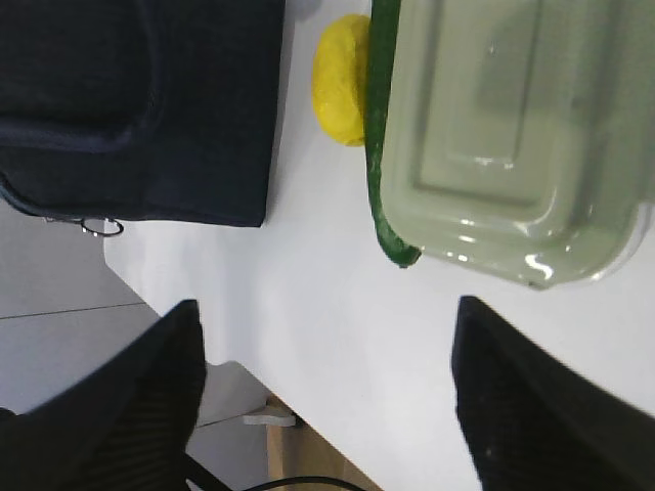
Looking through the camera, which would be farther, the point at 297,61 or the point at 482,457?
the point at 297,61

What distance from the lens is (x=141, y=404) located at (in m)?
0.085

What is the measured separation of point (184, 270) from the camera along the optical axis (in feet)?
1.781

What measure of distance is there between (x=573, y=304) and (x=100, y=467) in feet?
0.620

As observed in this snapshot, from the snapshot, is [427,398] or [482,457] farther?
[427,398]

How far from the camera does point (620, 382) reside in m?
0.192

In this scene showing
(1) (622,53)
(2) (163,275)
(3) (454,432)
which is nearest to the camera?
(1) (622,53)

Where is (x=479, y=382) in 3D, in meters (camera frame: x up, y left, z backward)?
(-0.032, -0.031, -0.104)

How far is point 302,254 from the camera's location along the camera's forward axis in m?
0.364

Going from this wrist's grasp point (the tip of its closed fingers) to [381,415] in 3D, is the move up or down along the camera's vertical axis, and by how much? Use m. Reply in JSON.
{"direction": "down", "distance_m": 0.087}

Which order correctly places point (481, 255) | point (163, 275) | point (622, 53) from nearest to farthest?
point (622, 53), point (481, 255), point (163, 275)

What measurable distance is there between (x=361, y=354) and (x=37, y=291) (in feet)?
3.896

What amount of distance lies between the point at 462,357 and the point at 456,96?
0.341 feet

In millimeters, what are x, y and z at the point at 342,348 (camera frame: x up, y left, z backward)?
(-79, -8, -329)

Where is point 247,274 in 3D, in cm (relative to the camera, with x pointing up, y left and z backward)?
(-4.1, 7.1, -43.0)

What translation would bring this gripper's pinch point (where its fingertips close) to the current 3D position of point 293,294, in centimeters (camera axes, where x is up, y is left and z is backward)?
(-2.5, 2.6, -25.3)

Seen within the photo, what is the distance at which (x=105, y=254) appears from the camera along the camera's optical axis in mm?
809

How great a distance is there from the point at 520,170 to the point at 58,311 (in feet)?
4.483

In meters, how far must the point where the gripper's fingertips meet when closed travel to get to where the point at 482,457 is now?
0.043

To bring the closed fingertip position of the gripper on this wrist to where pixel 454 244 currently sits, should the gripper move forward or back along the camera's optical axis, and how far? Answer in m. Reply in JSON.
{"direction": "forward", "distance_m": 0.063}

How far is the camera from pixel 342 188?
0.326 metres

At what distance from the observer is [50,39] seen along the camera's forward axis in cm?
27.0

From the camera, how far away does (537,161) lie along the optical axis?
15.7cm

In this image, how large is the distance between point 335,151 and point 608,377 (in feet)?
0.662

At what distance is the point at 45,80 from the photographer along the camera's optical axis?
0.898 feet

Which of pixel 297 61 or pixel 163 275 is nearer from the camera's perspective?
pixel 297 61
